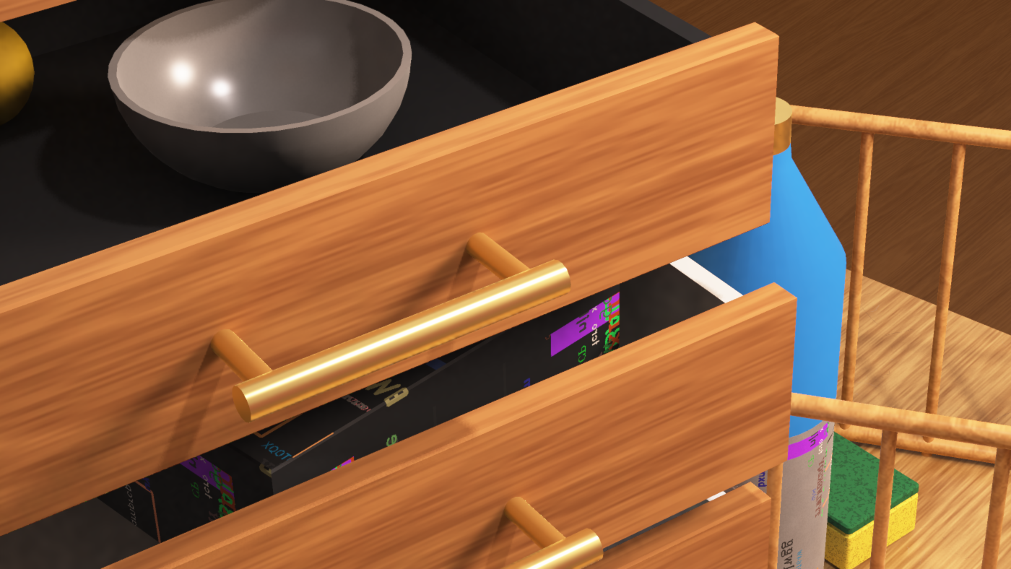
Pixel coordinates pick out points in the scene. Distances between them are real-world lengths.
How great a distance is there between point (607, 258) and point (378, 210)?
96mm

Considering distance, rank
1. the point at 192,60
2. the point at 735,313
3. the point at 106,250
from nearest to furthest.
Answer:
the point at 106,250
the point at 735,313
the point at 192,60

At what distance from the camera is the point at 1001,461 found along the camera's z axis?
0.896 metres

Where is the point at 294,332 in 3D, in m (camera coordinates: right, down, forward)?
(-0.062, 0.014, 0.612)

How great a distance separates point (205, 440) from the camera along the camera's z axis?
61.1 cm

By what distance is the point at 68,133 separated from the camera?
77.4 cm

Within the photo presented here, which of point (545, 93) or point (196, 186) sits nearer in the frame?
point (196, 186)

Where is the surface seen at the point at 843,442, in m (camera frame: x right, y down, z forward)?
(0.192, 0.090, 1.188)

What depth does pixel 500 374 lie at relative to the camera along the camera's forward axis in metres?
0.710

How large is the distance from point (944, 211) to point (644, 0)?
2.602 metres

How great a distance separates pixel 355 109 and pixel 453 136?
3.41 inches

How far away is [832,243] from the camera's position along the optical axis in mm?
970

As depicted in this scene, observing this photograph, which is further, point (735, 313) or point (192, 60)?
point (192, 60)

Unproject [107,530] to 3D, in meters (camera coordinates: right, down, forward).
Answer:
(-0.139, 0.086, 0.727)

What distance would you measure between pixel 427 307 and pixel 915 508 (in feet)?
1.948

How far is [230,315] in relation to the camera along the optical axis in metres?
0.595

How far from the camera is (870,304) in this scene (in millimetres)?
1364

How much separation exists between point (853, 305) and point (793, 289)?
0.244 meters

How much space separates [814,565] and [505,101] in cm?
37.9

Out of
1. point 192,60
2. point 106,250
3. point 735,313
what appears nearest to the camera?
point 106,250

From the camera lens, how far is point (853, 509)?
1138mm

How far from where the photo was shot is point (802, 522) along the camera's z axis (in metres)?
1.031
